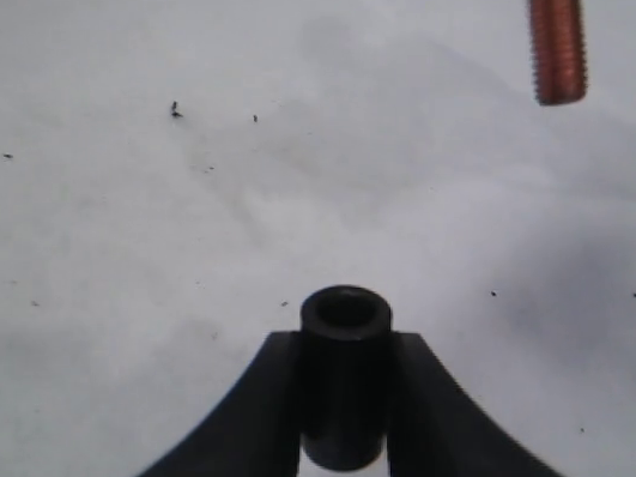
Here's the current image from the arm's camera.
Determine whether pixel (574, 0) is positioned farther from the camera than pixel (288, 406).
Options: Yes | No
Yes
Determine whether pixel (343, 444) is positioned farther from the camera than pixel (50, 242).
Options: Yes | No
No
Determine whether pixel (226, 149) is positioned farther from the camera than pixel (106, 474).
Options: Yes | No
Yes
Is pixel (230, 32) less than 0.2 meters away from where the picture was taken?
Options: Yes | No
No
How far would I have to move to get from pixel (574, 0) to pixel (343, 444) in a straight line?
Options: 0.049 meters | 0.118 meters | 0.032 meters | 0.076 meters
0.118 meters
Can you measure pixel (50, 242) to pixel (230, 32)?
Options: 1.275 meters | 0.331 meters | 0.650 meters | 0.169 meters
0.169 meters
